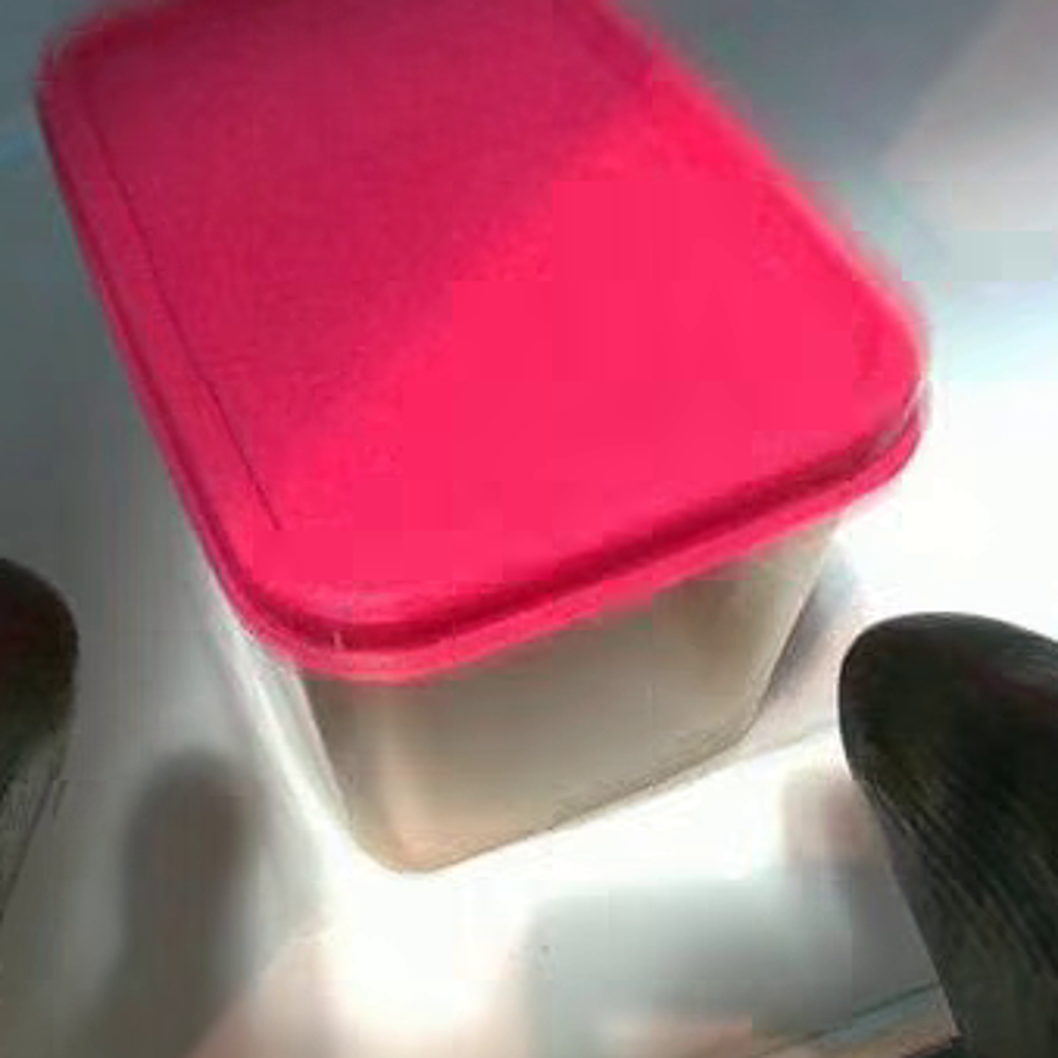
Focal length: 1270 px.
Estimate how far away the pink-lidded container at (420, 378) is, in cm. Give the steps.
Physical size ≈ 5.5 cm
Edges: (180, 480), (812, 212)
Size in pixels = √((812 - 180)² + (480 - 212)²) = 686 px
Depth = focal length × physical size / size in pixels = 1270 × 5.5 / 686 = 10.2 cm
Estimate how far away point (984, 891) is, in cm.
8.1
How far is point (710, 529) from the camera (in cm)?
8.9
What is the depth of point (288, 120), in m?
0.116
